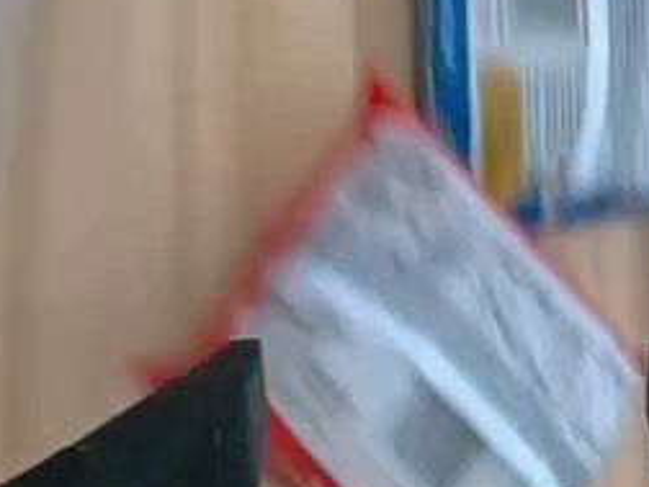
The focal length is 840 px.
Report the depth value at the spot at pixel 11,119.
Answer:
Approximately 227 mm
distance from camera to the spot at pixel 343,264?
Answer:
Approximately 215 mm
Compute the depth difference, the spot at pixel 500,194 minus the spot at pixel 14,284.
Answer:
Approximately 37 mm
